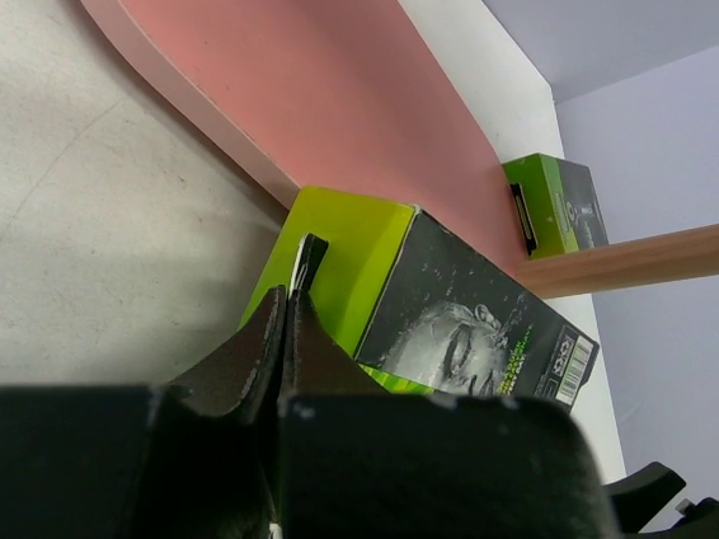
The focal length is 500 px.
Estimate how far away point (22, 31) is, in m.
0.159
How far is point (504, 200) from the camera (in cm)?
38.1
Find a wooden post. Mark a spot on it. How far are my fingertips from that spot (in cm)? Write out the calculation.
Where the fingertips would meet: at (293, 297), depth ≈ 14.9 cm
Wooden post: at (686, 253), depth ≈ 29.4 cm
Ahead = object depth − fingertip depth = 29.4 − 14.9 = 14.5 cm
Right of the fingertips ≈ 22.9 cm
Down from the fingertips ≈ -0.9 cm
Straight-line distance = √(ahead² + right² + down²) = √(14.5² + 22.9² + (-0.9)²) = 27.1 cm
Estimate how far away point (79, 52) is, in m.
0.172
